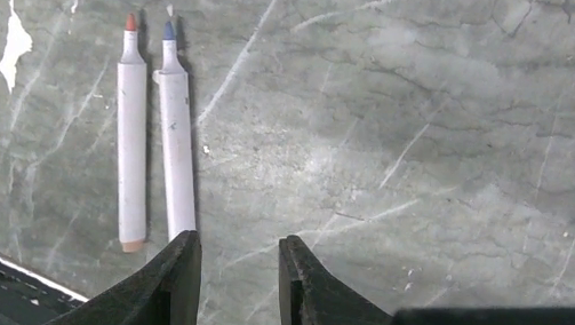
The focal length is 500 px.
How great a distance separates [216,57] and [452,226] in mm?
118

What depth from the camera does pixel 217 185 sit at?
22.6cm

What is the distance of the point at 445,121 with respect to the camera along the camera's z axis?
0.622 feet

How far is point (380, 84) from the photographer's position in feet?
0.632

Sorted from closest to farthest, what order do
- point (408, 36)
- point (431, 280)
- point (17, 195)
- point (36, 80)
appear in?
1. point (408, 36)
2. point (431, 280)
3. point (36, 80)
4. point (17, 195)

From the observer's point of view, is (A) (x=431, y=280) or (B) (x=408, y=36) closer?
(B) (x=408, y=36)

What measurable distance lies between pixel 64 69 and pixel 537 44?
200mm

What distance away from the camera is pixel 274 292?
234 millimetres

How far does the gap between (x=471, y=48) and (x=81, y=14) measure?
0.165m

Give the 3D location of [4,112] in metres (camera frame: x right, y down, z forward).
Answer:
(-0.148, -0.026, 0.252)

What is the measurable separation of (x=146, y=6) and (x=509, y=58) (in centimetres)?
14.4

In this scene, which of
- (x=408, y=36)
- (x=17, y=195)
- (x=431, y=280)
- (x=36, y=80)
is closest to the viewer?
(x=408, y=36)

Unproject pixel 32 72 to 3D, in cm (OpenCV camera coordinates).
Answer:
(-12.6, -4.4, 23.9)

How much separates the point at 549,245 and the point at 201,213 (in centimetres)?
14.6

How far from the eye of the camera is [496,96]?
182 millimetres

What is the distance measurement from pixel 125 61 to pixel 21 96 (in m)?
0.073

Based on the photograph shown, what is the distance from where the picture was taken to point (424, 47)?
0.605 ft

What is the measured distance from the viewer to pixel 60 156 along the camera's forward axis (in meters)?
0.249

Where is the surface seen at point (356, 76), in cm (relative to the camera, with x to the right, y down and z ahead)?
(2.6, -3.3, 19.4)

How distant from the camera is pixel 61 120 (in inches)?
9.53

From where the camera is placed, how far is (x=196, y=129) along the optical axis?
0.725 ft

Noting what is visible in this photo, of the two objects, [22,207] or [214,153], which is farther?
[22,207]

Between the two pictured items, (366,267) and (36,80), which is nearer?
(366,267)
